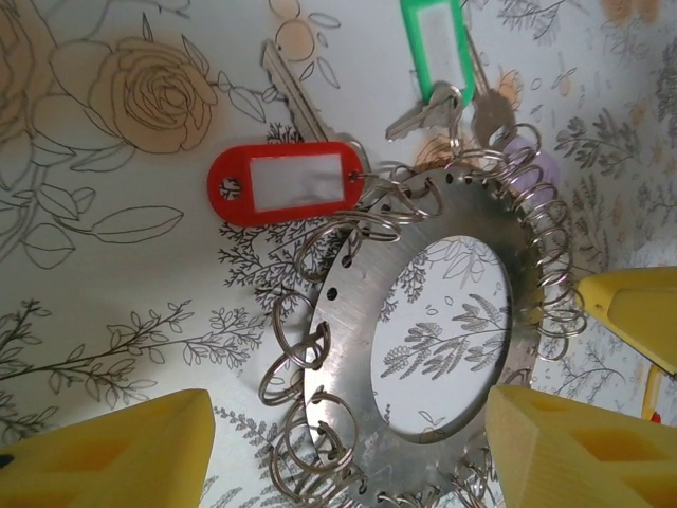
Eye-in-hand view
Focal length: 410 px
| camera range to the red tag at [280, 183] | 11.6 centimeters. |
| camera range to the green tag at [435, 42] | 14.7 centimeters. |
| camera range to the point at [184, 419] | 7.8 centimeters. |
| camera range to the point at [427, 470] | 17.4 centimeters. |
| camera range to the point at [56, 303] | 9.2 centimeters. |
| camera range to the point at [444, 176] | 15.9 centimeters. |
